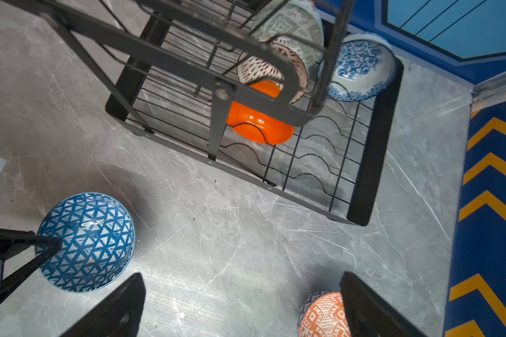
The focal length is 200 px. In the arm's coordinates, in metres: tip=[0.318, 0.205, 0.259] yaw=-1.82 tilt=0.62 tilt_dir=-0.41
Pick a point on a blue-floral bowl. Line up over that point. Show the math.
Blue-floral bowl: at (89, 218)
Going straight down, the gripper lands at: (223, 224)
Error right in the image ≈ -0.199 m
Error up in the image ≈ 0.012 m
Image right, in the arm's axes = (cos(yaw), sin(yaw)) = (cos(-1.82), sin(-1.82)) = (-0.247, -0.969)
Image up, in the arm's axes = (-sin(yaw), cos(yaw)) = (0.969, -0.247)
Move = error right × image right + error up × image up = -0.199 × (-0.247, -0.969) + 0.012 × (0.969, -0.247) = (0.061, 0.190) m
Target = tip + move = (0.318, 0.205) + (0.061, 0.190) = (0.379, 0.395) m
Distance to move = √(0.061² + 0.190²) = 0.200 m
Lined up before moving (within 0.02 m)? 0.200 ≥ 0.02, so no
